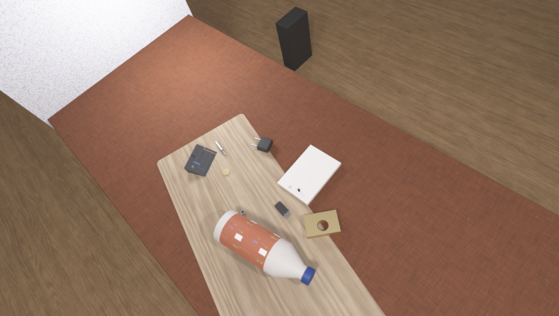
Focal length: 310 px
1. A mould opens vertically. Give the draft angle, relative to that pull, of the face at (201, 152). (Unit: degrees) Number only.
65
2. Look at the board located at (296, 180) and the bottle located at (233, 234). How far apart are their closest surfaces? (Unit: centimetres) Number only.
9.1
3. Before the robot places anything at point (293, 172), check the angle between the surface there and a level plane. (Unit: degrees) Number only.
0
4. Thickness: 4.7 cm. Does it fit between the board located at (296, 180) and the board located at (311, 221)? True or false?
false
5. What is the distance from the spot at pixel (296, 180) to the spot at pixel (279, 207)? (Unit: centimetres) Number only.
6.9
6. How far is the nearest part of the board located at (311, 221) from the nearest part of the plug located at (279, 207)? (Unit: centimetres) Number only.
2.6
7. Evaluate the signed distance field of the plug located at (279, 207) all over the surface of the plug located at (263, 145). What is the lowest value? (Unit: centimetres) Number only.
12.8
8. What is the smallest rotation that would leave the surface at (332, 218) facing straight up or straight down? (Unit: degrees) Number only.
0
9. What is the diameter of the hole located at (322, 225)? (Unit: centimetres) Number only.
2.2
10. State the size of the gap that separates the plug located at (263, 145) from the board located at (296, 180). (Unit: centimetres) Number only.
7.1
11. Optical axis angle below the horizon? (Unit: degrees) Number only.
58
